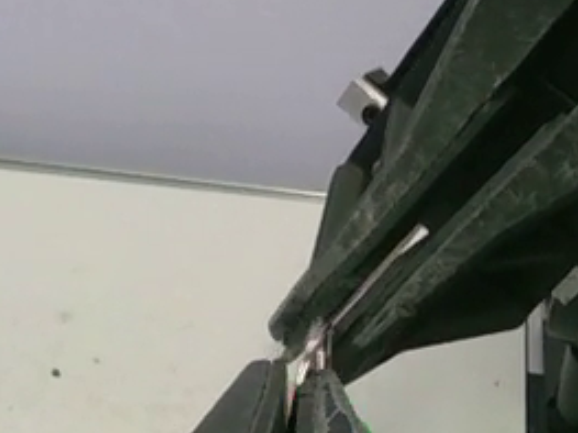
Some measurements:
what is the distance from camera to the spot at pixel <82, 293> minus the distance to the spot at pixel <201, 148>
-7.3 inches
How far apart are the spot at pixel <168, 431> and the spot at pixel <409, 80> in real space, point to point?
16.4 inches
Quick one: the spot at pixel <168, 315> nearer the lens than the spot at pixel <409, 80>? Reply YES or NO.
NO
